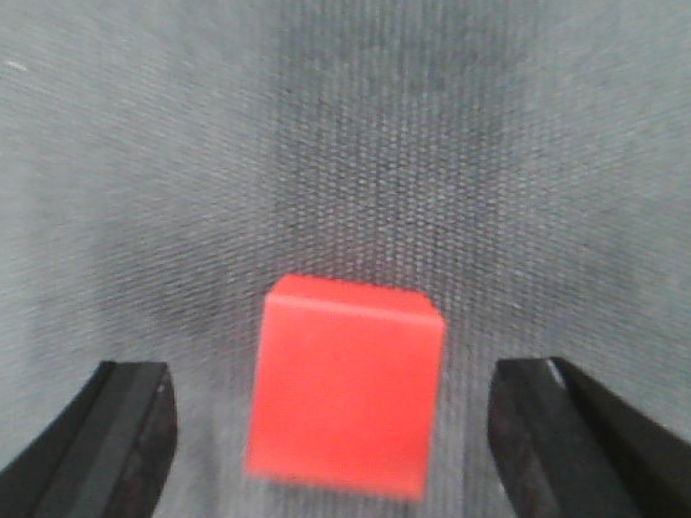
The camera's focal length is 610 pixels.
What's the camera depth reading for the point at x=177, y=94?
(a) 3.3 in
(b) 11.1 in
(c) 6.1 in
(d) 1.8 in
c
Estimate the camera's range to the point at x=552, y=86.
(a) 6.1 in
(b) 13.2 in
a
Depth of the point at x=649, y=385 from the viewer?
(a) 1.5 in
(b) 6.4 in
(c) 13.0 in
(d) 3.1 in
b
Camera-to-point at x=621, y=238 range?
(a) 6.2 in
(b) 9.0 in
a
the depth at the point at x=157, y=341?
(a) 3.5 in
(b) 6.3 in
b
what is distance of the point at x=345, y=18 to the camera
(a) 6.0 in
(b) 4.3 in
a
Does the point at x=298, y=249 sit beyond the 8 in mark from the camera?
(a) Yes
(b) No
b
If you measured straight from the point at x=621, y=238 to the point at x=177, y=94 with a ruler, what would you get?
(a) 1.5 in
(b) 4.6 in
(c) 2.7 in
b
